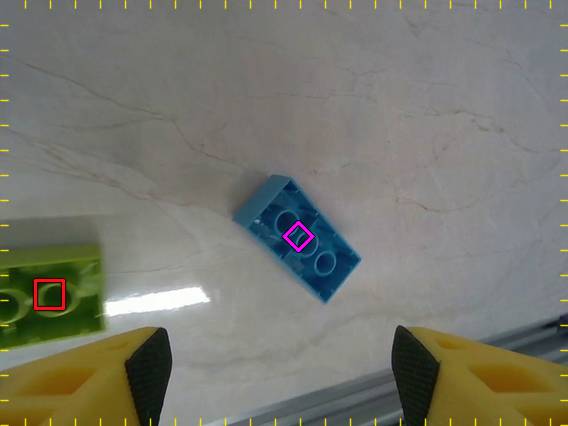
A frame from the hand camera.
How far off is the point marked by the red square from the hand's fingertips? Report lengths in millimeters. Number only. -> 94
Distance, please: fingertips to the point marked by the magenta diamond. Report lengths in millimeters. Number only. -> 78
